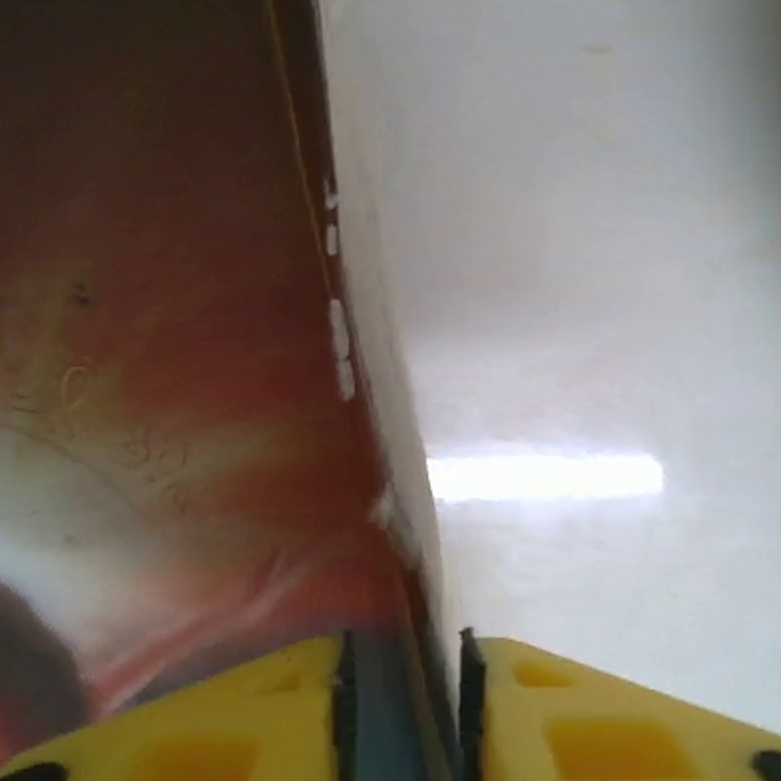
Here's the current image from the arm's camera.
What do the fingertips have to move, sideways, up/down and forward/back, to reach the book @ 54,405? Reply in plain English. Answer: To bring the fingertips to the book @ 54,405, the gripper must move 0.048m left, 0.023m up and 0.025m forward.
